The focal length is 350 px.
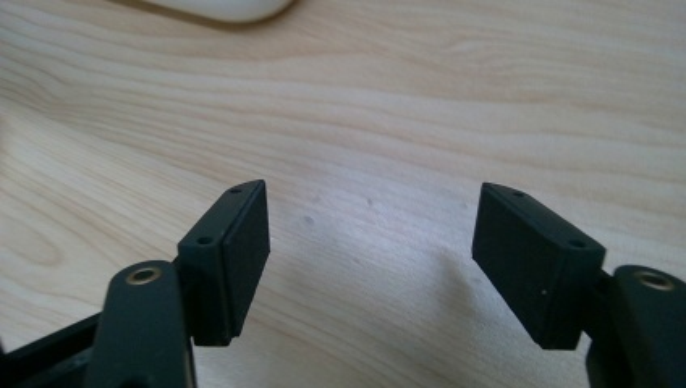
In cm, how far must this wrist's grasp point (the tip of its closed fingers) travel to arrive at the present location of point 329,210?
1.9

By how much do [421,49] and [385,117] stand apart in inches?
1.71

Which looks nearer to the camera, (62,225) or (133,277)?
(133,277)

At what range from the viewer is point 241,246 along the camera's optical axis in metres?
0.076

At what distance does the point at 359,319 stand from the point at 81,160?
125 mm

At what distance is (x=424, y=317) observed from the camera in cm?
10.7

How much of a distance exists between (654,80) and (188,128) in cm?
19.8

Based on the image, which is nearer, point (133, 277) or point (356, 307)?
point (133, 277)

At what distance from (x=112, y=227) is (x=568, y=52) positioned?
0.664ft

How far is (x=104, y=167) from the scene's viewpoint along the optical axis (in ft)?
0.452

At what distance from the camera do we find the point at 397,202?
126 mm

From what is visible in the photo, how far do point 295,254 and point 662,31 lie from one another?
194 mm

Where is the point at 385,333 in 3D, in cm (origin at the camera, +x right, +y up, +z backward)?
(1.3, -4.2, -10.6)

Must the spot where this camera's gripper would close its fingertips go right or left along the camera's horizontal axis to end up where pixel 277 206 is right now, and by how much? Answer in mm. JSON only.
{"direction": "left", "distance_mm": 32}

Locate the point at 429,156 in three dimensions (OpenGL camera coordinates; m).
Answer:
(0.033, 0.014, -0.135)

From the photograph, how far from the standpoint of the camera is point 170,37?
0.564 feet

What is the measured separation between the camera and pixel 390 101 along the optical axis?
0.485ft

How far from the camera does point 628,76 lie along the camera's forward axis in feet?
0.491

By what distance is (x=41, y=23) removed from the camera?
7.14 inches

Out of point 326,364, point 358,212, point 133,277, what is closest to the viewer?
point 133,277

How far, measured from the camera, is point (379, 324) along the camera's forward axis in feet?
0.351

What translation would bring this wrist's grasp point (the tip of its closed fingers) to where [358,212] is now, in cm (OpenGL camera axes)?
(-0.3, 0.0, -1.2)

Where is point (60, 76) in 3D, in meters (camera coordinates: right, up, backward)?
(-0.131, 0.054, -0.162)

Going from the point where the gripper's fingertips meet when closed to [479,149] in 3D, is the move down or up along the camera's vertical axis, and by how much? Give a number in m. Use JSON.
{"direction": "up", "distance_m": 0.024}

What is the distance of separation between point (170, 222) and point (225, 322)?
0.228 ft

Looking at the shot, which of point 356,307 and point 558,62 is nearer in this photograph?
point 356,307

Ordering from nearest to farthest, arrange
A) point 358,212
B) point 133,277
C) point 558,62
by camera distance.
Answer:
point 133,277, point 358,212, point 558,62
